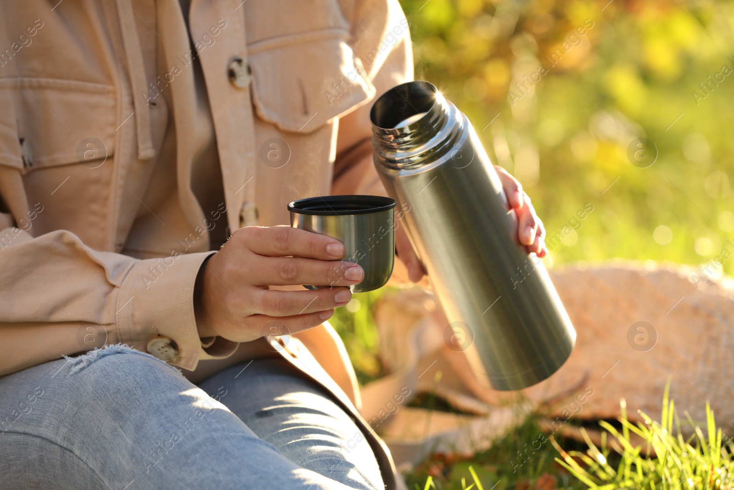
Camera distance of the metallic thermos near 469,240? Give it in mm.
762 mm

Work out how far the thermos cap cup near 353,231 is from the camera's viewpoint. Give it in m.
0.643 m

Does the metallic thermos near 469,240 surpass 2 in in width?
yes

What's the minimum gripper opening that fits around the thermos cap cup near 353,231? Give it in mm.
77 mm

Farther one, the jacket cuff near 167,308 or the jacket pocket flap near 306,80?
the jacket pocket flap

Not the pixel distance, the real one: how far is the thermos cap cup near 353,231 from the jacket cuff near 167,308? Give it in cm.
14.5 cm

